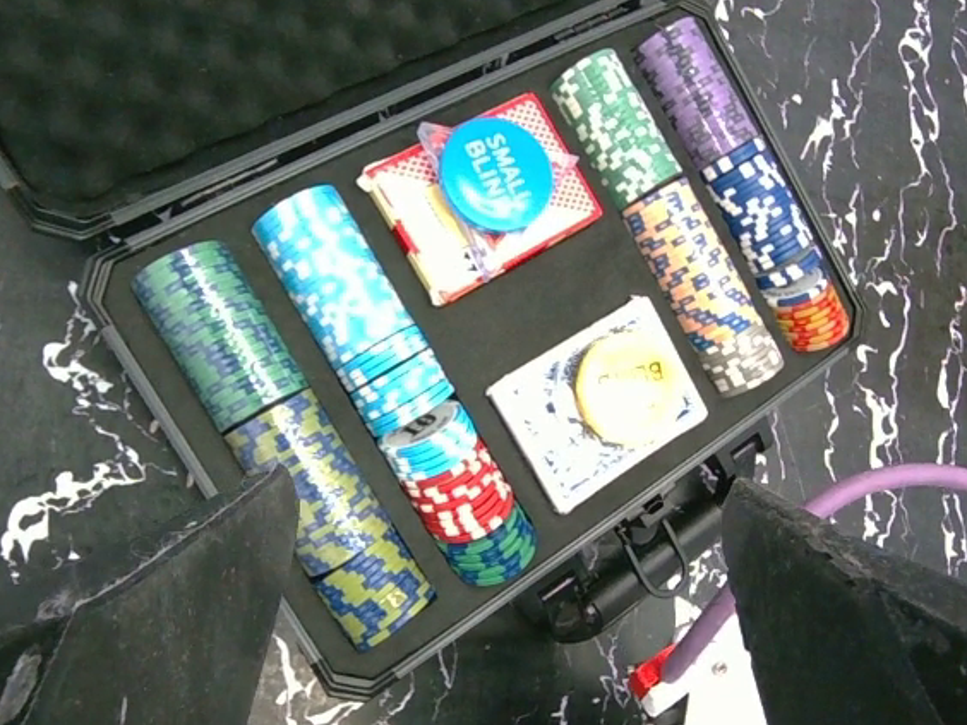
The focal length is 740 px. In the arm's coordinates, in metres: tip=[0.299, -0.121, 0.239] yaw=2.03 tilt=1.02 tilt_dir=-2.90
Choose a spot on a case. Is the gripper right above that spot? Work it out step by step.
Case: pixel (162, 103)
Going straight down, the gripper lands at: (373, 487)
Error right in the image ≈ -0.087 m
Error up in the image ≈ 0.150 m
Image right, in the arm's axes = (cos(yaw), sin(yaw)) = (cos(2.03), sin(2.03)) = (-0.443, 0.896)
Image up, in the arm's axes = (-sin(yaw), cos(yaw)) = (-0.896, -0.443)
Move = error right × image right + error up × image up = -0.087 × (-0.443, 0.896) + 0.150 × (-0.896, -0.443) = (-0.096, -0.144) m
New position = tip + move = (0.299, -0.121) + (-0.096, -0.144) = (0.203, -0.265) m
Length of the move = √((-0.096)² + (-0.144)²) = 0.173 m
Lined up (within 0.02 m)? 0.173 ≥ 0.02, so no
